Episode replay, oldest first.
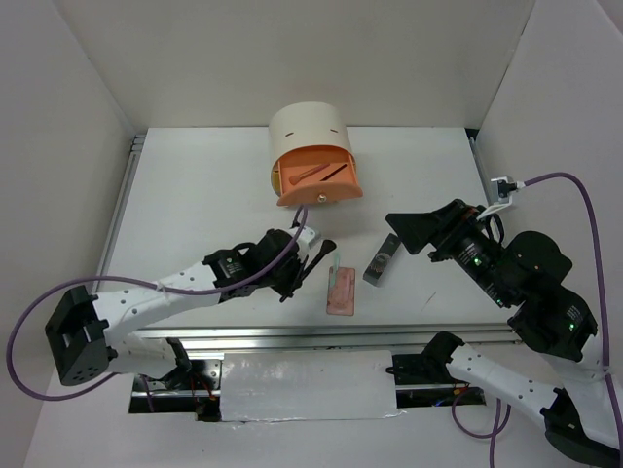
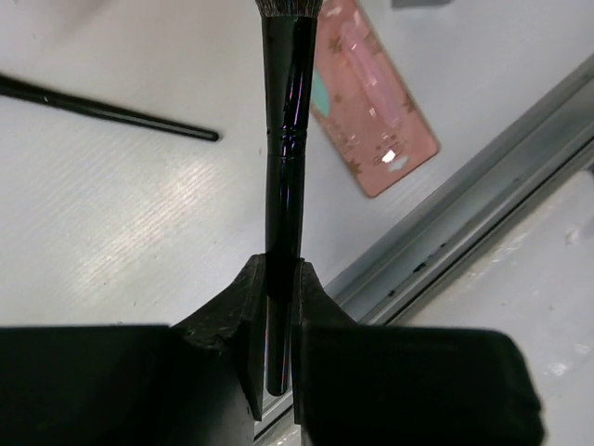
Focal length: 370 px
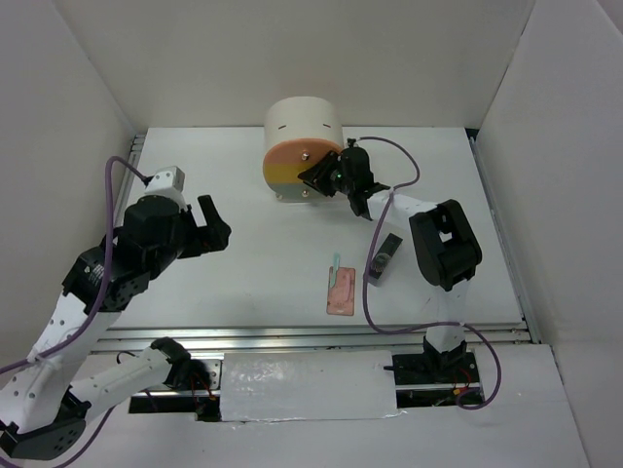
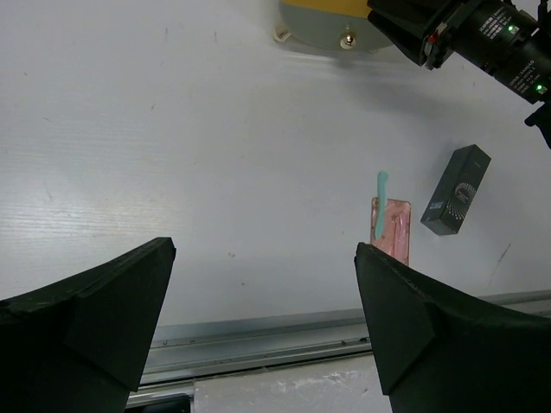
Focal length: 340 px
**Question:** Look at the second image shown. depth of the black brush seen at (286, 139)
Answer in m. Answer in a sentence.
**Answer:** It's 0.124 m away.

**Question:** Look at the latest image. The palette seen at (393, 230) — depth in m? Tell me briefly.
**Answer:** Looks like 0.521 m.

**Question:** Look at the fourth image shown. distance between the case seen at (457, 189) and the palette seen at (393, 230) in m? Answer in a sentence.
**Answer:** I'd say 0.116 m.

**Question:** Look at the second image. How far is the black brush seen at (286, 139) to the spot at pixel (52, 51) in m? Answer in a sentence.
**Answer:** They're about 0.209 m apart.

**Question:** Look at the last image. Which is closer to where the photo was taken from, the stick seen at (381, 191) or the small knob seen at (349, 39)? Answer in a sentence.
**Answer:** The nearer one is the small knob.

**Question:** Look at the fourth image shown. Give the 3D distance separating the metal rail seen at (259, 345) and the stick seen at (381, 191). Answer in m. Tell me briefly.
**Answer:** Best guess: 0.286 m.

